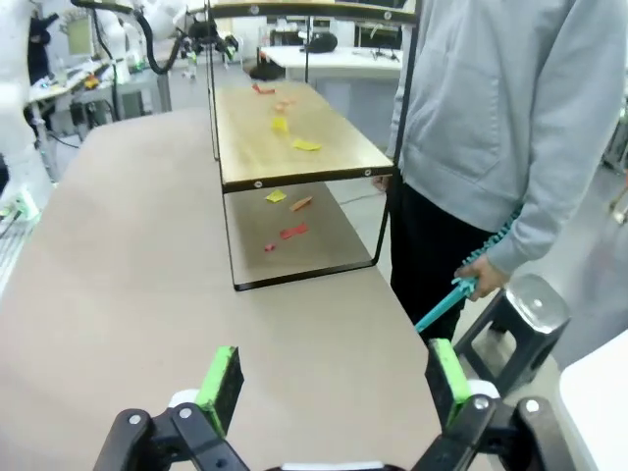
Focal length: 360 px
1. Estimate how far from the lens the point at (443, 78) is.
21.4 inches.
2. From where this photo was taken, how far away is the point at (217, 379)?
4.4 inches.
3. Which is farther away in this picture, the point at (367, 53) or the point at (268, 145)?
The point at (367, 53).
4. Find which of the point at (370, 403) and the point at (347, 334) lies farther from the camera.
The point at (347, 334).
